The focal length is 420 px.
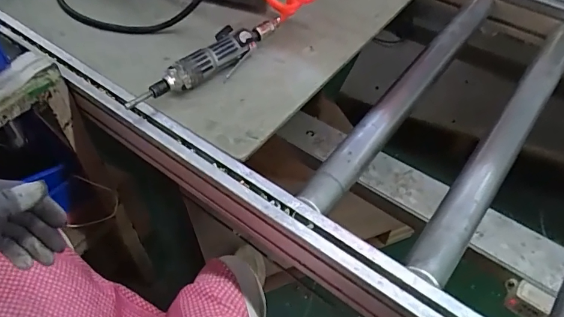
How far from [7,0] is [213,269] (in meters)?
0.615

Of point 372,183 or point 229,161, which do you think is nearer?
point 229,161

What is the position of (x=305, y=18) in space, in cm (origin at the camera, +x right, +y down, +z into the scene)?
(3.5, -22.8, 70.7)

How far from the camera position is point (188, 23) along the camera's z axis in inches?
27.65

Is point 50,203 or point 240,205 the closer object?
point 50,203

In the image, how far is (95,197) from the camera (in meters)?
0.828

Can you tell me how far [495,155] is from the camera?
1.960 ft

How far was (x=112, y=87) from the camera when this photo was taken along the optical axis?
1.998ft

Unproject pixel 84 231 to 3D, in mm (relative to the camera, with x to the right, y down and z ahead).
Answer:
(-410, 151, 831)

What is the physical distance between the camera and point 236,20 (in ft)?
2.378

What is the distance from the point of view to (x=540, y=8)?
819mm

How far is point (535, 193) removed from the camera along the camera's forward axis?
1.323 m

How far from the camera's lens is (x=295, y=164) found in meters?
0.888

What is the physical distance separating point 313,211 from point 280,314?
0.742 metres

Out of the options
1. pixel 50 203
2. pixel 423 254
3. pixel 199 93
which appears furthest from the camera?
pixel 199 93

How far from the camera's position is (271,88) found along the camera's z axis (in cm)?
62.0

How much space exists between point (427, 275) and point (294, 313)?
754 millimetres

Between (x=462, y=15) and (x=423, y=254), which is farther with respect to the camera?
(x=462, y=15)

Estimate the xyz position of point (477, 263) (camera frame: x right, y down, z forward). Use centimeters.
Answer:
(33.8, 18.5, 76.6)

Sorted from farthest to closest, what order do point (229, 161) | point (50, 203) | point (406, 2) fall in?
1. point (406, 2)
2. point (229, 161)
3. point (50, 203)

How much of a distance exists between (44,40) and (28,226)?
1.329 ft

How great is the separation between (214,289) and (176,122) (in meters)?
0.240

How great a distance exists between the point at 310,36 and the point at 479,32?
1.411 metres
